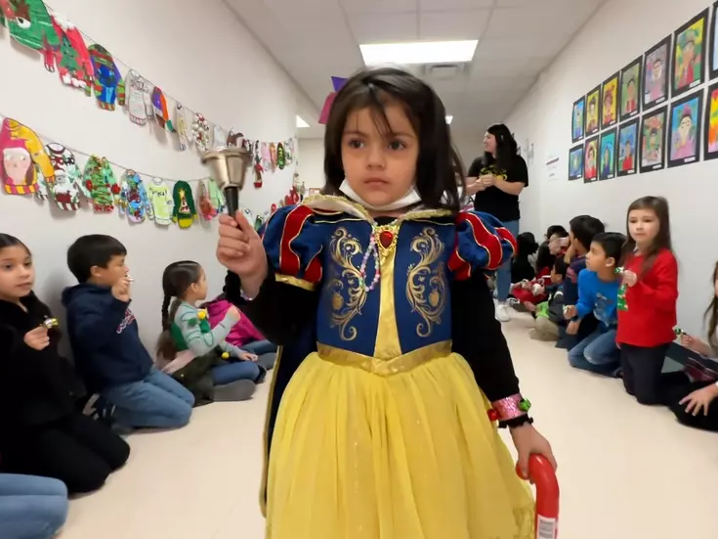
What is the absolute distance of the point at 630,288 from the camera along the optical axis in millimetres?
2520

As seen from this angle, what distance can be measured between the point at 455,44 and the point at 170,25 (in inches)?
102

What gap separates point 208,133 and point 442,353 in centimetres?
284

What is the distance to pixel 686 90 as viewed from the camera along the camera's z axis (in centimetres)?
273

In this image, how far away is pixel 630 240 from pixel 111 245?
229cm

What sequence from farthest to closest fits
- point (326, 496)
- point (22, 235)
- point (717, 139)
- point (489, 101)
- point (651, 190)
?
point (489, 101) → point (651, 190) → point (717, 139) → point (22, 235) → point (326, 496)

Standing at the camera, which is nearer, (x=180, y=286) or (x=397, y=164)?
(x=397, y=164)

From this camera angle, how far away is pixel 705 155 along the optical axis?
2.57 metres

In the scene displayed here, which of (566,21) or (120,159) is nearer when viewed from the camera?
(120,159)

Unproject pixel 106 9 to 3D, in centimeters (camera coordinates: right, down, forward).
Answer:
(-101, -104, 238)

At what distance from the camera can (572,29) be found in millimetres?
4397

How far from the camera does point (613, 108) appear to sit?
12.2 ft

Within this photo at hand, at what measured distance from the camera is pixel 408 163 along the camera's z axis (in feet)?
2.93

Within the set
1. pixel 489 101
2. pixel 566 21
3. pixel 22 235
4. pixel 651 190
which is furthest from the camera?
pixel 489 101

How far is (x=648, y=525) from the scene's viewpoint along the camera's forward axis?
1458mm

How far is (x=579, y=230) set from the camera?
11.8 ft

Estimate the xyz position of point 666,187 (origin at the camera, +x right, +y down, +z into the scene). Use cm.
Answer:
(164, -44, 297)

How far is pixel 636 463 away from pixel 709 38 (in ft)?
6.39

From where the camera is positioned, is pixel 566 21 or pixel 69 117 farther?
pixel 566 21

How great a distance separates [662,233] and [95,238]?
238 cm

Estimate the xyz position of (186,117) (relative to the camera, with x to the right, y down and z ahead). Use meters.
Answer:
(-0.91, -0.80, 3.10)

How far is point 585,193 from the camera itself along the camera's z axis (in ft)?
14.4

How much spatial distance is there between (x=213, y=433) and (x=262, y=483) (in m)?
1.28
